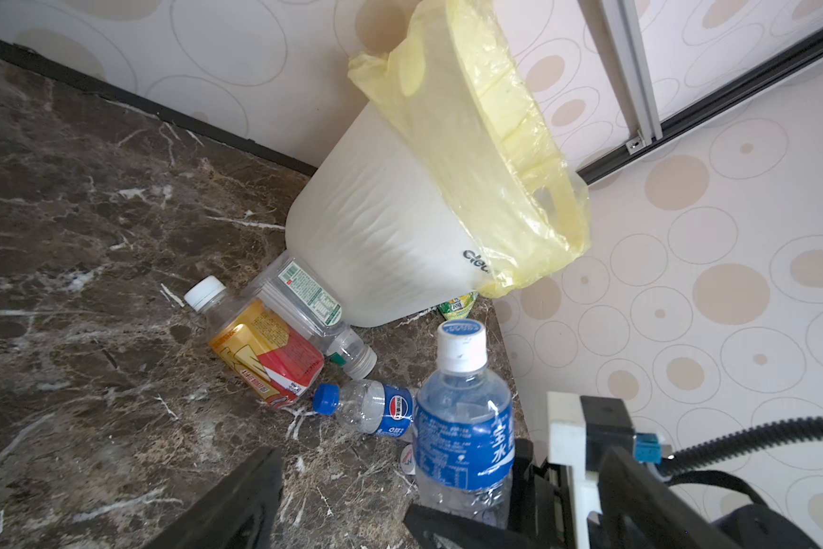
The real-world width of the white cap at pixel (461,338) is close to 29 millimeters.
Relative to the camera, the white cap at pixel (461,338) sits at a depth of 184 millimeters.
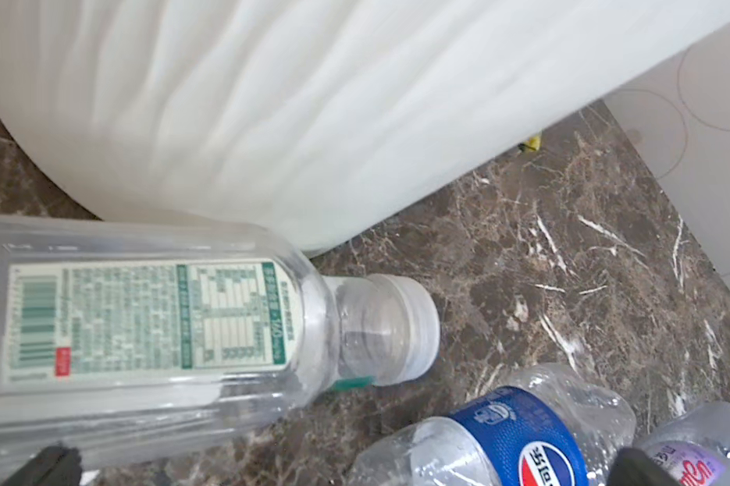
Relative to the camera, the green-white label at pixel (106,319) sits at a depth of 130 millimeters.
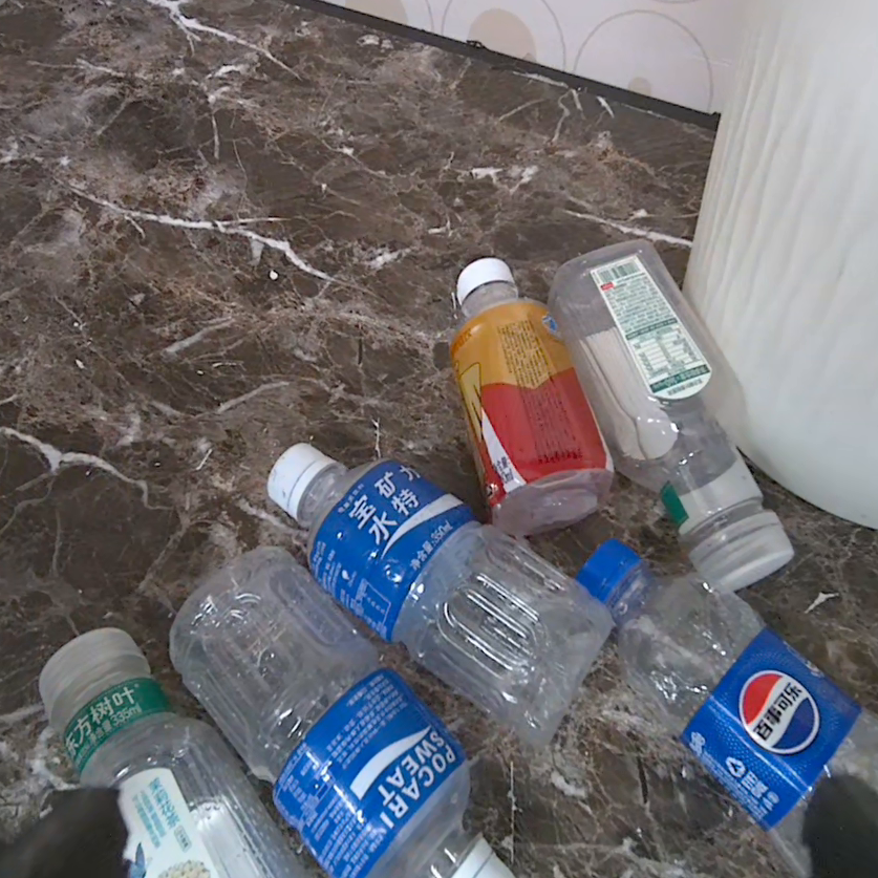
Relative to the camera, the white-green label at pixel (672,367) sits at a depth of 320 millimeters.
